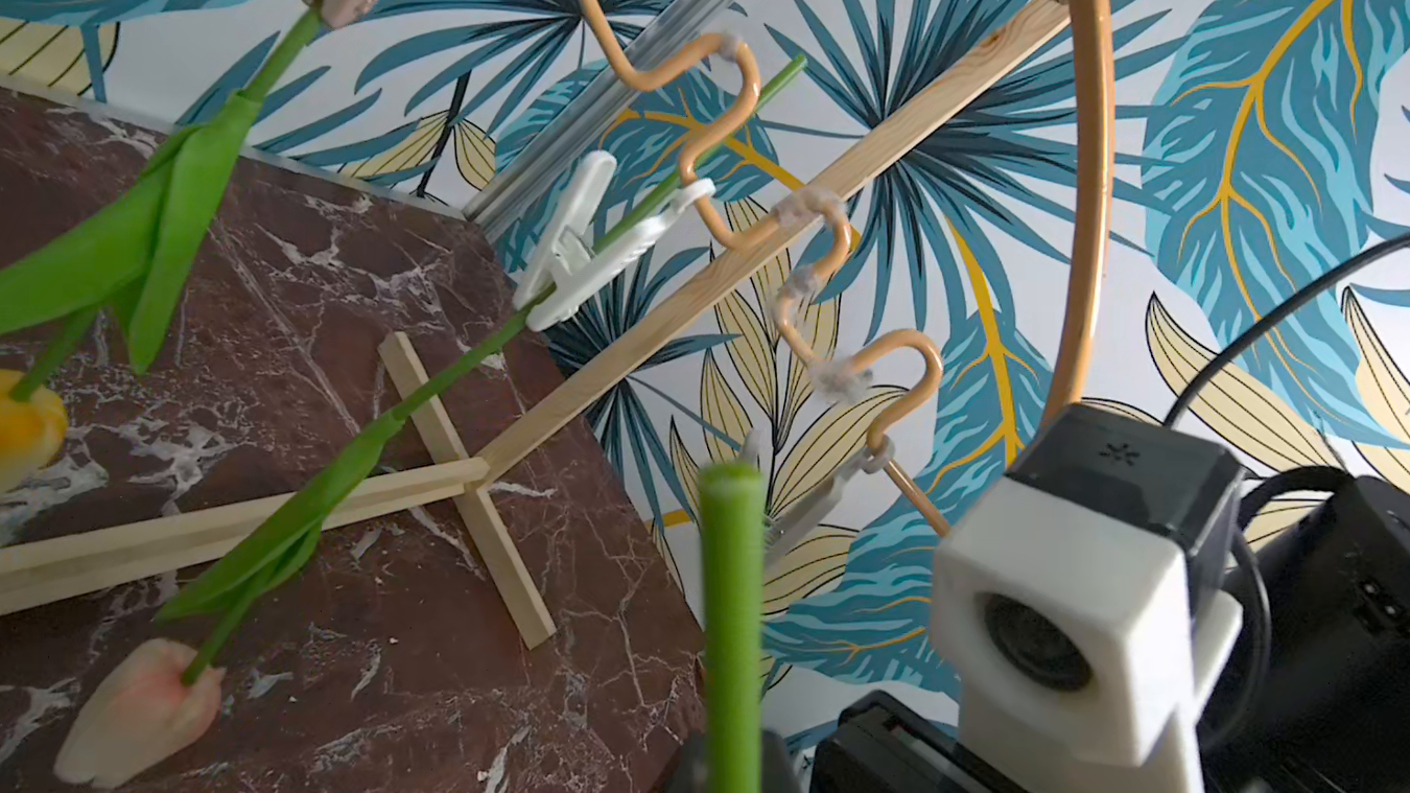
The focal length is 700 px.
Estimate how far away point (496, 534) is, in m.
0.567
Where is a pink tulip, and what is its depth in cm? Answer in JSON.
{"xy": [142, 718], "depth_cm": 30.4}
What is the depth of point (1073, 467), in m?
0.119
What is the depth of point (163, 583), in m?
0.369
